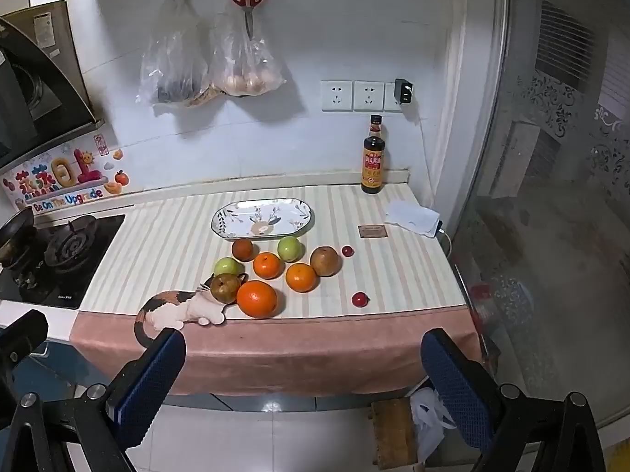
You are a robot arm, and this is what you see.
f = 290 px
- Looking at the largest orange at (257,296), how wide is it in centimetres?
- 8.3 centimetres.
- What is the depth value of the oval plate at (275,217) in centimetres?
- 77.9 centimetres.
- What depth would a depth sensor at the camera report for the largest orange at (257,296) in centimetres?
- 54.2 centimetres.
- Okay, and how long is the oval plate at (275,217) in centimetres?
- 27.6 centimetres.
